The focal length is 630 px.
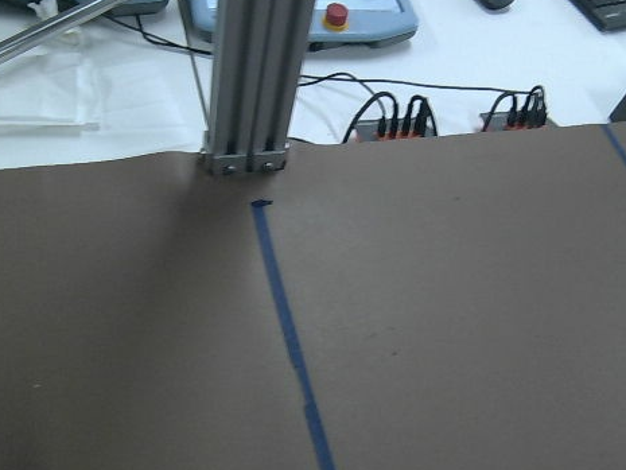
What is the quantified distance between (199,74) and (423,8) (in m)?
0.344

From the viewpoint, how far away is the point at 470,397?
453 mm

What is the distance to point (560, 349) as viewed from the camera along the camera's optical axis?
1.604 feet

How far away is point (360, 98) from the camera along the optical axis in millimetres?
760

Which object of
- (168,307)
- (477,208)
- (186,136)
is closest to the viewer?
(168,307)

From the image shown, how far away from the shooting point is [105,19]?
76.3 centimetres

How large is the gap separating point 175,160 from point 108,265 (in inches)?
4.40

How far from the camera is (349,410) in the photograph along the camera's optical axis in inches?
17.10

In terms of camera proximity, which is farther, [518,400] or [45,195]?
[45,195]

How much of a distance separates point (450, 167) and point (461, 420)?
242 mm

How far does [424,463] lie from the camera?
42.0 cm

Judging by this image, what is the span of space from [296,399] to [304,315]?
0.066 metres

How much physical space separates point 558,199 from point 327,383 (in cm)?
29.5

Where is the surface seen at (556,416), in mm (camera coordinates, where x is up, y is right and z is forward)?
(-136, 183, 455)

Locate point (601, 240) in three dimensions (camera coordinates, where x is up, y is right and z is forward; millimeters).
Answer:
(-5, 264, 561)

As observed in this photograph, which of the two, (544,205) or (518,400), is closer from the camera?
(518,400)

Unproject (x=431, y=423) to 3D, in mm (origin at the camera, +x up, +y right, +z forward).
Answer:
(-135, 84, 438)

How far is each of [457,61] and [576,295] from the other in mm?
420

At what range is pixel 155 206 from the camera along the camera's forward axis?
0.504 metres

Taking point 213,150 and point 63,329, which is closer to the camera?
point 63,329

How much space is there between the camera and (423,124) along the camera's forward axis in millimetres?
709

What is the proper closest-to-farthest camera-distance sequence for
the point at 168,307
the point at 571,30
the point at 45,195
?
the point at 168,307 < the point at 45,195 < the point at 571,30

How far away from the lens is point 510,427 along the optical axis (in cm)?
44.4
